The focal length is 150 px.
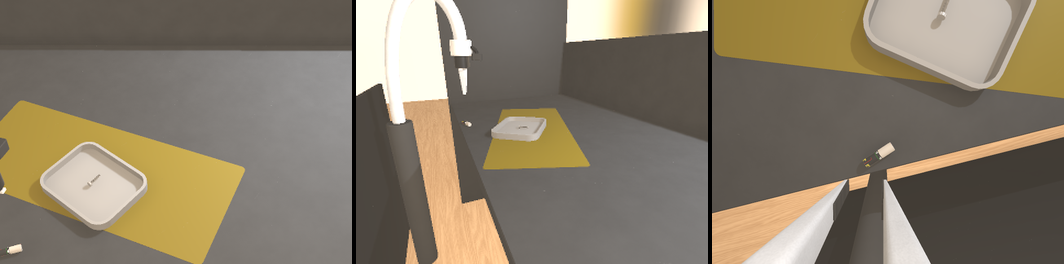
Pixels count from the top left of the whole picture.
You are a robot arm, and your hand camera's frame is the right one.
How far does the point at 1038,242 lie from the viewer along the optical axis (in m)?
0.381

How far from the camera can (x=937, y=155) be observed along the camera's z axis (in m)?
0.247

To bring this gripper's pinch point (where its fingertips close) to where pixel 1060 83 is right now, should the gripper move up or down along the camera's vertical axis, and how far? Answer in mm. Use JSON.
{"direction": "up", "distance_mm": 119}

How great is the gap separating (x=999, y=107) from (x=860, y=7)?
256 millimetres

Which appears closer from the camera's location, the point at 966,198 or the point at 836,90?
the point at 836,90

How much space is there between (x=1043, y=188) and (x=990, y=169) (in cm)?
22.8

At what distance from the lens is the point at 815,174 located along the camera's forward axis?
24.4 cm

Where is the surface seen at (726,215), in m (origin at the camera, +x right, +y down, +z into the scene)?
(-0.982, 0.510, 0.937)

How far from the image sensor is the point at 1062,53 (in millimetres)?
235

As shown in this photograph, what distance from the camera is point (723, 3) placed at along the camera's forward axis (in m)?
0.215

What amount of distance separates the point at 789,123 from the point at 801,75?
73 mm

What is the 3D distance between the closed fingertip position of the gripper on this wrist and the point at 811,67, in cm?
19.7

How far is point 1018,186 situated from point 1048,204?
4.71 inches

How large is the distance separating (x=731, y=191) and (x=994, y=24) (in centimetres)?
47.5

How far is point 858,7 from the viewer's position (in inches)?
8.67

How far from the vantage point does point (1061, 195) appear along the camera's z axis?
1.653 feet

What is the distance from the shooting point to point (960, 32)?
8.86 inches

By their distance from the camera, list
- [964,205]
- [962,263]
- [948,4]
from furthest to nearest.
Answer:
1. [964,205]
2. [962,263]
3. [948,4]

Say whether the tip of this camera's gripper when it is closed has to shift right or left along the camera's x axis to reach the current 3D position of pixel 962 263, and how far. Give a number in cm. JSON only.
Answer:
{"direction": "right", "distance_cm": 20.0}

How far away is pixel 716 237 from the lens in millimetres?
949

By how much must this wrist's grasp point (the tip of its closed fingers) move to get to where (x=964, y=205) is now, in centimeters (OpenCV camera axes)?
(30.1, 23.0, 44.7)

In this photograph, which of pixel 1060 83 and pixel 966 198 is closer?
pixel 1060 83

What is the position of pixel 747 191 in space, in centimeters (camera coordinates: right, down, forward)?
(-22.2, 9.4, 24.4)

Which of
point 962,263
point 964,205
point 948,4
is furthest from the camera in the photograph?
point 964,205

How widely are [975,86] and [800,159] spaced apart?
28.2 centimetres

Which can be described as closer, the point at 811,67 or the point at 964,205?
the point at 811,67

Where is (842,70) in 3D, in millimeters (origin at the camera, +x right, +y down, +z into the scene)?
(-67, -92, 229)
